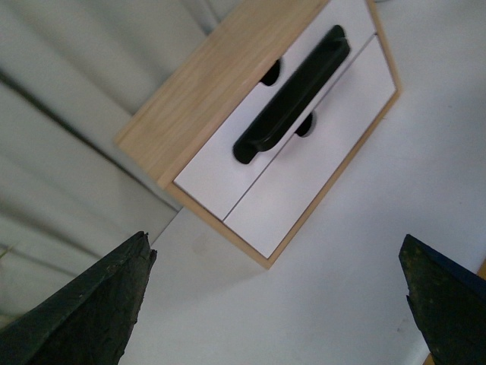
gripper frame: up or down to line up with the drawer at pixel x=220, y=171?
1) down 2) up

1) down

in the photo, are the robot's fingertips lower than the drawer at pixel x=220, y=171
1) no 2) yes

2) yes

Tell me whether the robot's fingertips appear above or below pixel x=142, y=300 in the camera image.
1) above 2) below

1) above

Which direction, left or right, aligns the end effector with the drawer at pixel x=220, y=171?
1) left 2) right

1) left

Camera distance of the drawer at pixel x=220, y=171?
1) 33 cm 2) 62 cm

1) 33 cm

